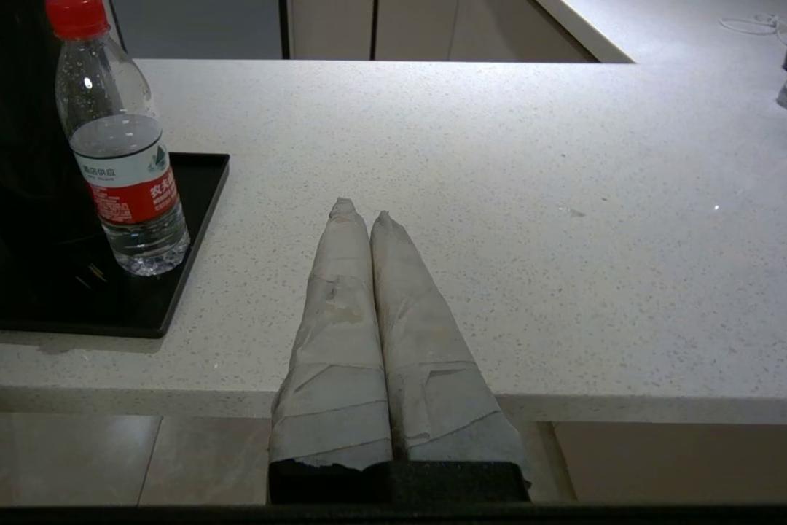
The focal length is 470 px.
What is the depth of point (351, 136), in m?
0.583
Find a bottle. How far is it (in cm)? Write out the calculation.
Location: (125, 160)
Opposite edges: (70, 147), (157, 121)
Size in the image = √((157 - 70)² + (147 - 121)²) = 91 px
Physical size ≈ 6.1 cm
Depth = focal length · physical size / size in the image = 470 · 6.1 / 91 = 31.5 cm
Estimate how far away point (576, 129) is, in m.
0.600
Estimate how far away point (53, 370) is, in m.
0.338
